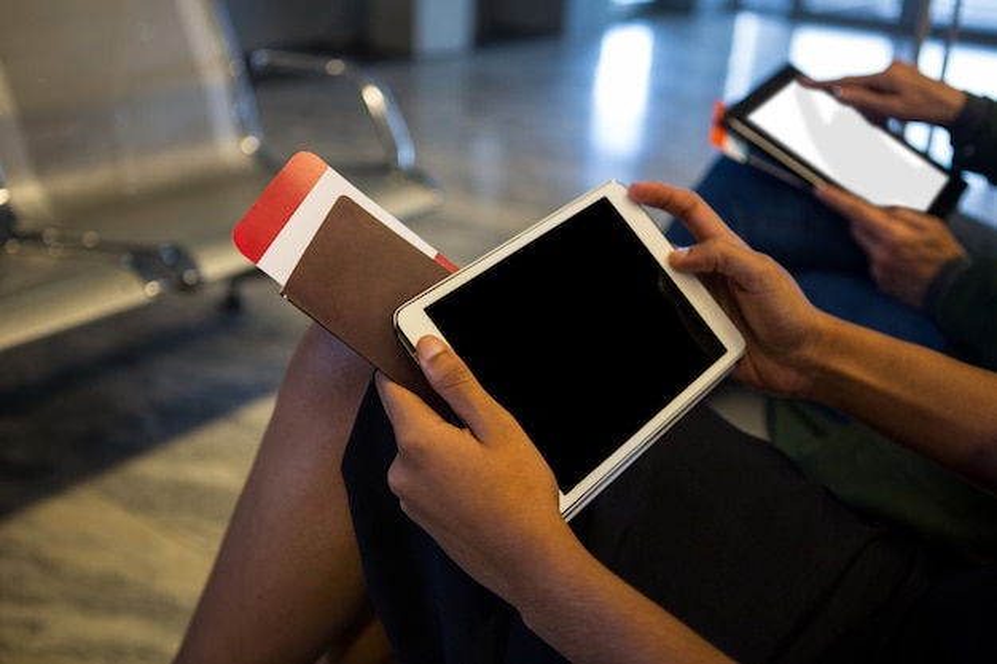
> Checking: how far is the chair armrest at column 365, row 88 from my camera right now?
1.83m.
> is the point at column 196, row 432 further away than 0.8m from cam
Yes.
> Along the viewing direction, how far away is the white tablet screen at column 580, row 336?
0.84m.
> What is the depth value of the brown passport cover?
0.78m.
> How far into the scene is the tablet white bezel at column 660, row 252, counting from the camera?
0.88m.
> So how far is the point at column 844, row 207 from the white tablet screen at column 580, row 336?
0.51m.
